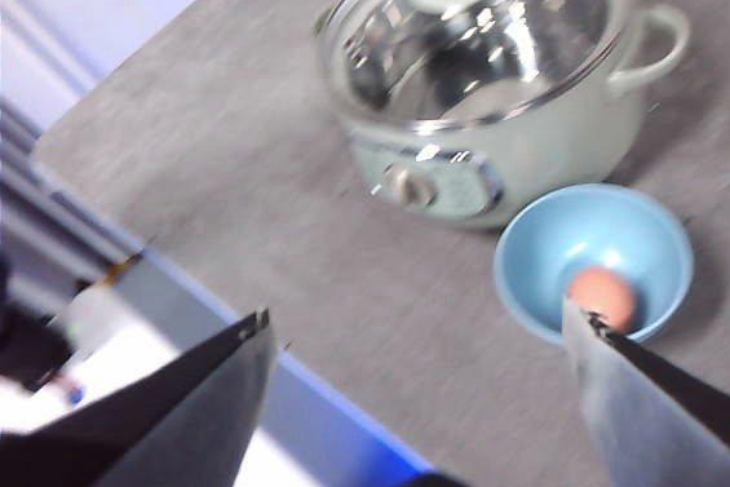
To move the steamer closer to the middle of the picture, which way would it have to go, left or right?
left
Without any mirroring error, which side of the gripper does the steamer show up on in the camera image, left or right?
right
